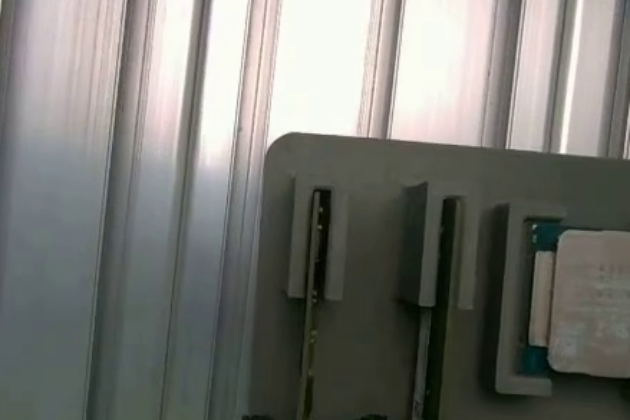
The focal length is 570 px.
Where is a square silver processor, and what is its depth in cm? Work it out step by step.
Position in the image: (612, 303)
Opposite edges: (613, 378), (626, 232)
Span in pixels = sqrt((626 - 613)^2 + (378 - 232)^2) = 147 px
True span: about 4.3 cm
Distance = focal length * true span / span in pixels = 570 * 4.3 / 147 = 16.7 cm
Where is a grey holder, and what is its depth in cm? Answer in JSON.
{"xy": [372, 383], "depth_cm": 17.5}
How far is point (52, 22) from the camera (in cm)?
18.1
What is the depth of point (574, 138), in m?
0.186
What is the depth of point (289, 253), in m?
0.173
